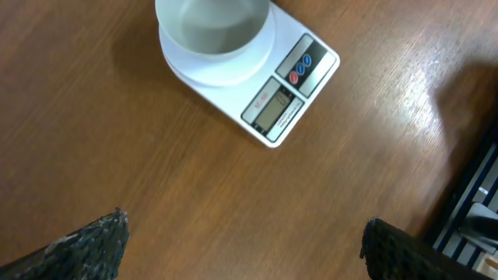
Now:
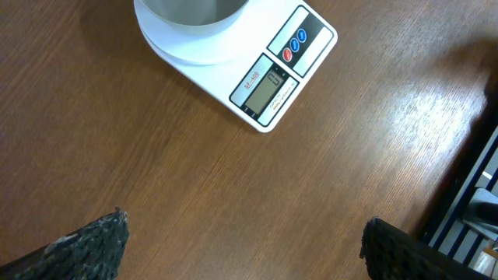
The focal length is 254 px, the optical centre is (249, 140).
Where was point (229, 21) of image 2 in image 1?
[241, 49]
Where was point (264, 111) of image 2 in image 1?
[272, 128]
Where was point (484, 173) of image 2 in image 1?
[480, 189]
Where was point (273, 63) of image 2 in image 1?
[281, 85]
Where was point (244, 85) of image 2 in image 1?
[255, 105]
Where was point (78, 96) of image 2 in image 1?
[106, 113]
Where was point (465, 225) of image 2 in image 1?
[463, 239]
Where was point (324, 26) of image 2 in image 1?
[327, 52]
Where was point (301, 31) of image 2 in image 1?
[306, 56]
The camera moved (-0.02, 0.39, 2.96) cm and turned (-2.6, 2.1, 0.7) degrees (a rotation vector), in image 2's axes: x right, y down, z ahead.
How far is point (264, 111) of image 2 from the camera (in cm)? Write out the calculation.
In image 1: (272, 128)
Lens distortion: small
Corrected for the turn = (272, 128) rotated by (2.6, -2.1, -0.7) degrees = (262, 116)
Disparity in y = 116 - 111 = 5 px, too small to triangulate
Depth ≈ 29.1 cm
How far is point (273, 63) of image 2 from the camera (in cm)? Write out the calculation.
In image 1: (281, 85)
Lens distortion: small
Corrected for the turn = (281, 85) rotated by (2.6, -2.1, -0.7) degrees = (271, 73)
Disparity in y = 73 - 63 = 10 px
Pixels from centre = 73 - 140 = -67 px
Depth = (focal length · move down - pixels from centre · move ahead) / disparity = (254 · 0.39 - (-67) · 2.96) / 10 = (99.06 - (-198.32)) / 10 = 297.38 / 10 = 29.7 cm
